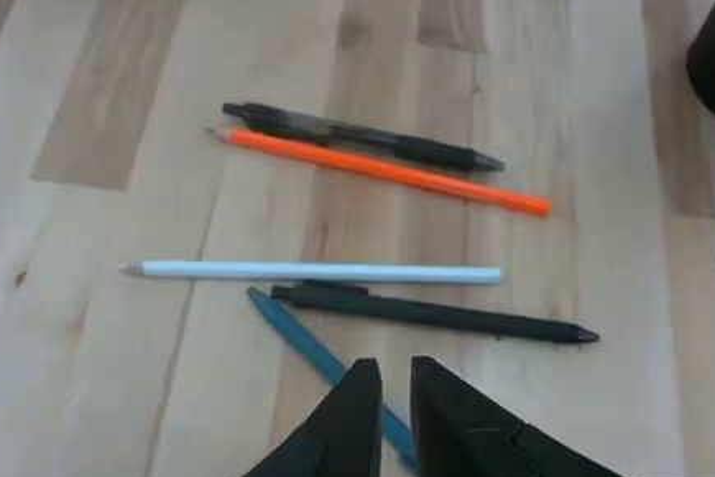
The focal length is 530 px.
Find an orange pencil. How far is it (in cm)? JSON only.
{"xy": [383, 168], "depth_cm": 26.2}
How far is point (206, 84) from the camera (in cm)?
27.9
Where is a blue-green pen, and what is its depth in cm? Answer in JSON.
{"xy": [308, 356], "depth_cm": 22.8}
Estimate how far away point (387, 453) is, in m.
0.220
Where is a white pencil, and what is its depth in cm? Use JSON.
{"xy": [318, 272], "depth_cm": 24.2}
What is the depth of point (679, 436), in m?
0.229
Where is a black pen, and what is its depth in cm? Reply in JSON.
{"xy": [360, 138], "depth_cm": 26.8}
